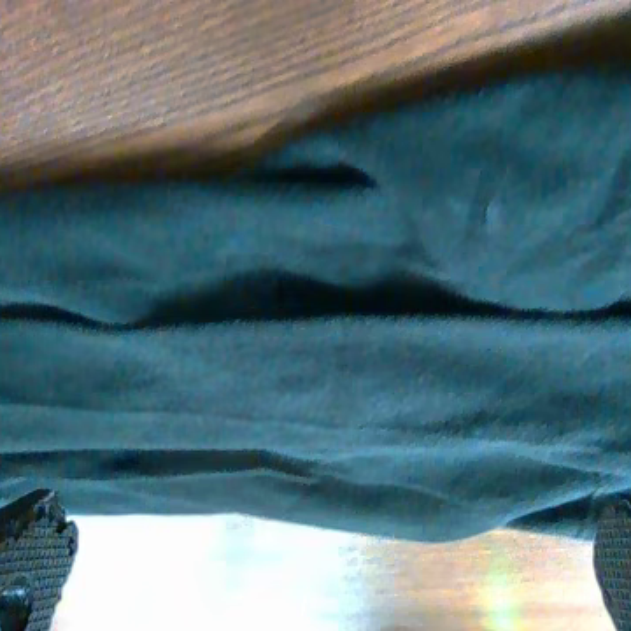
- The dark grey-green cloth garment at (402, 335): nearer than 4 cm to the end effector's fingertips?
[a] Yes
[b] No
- b
